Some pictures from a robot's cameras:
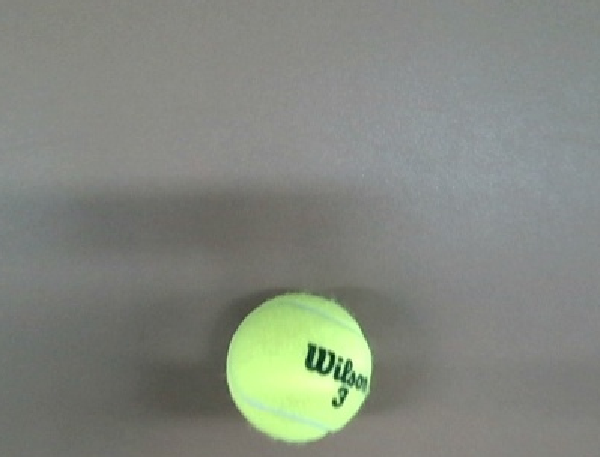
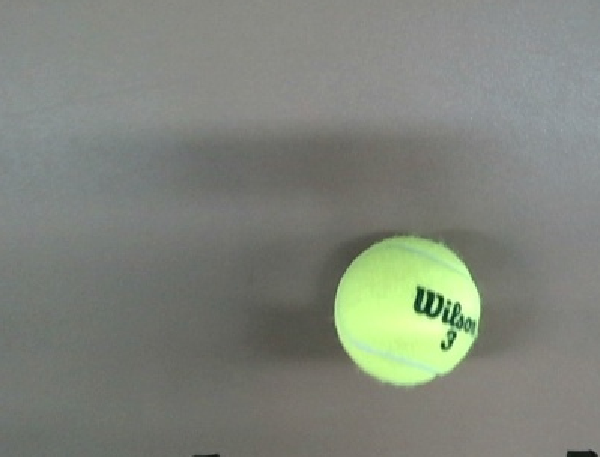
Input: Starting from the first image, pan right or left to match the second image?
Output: Left
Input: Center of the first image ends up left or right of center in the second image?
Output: Right
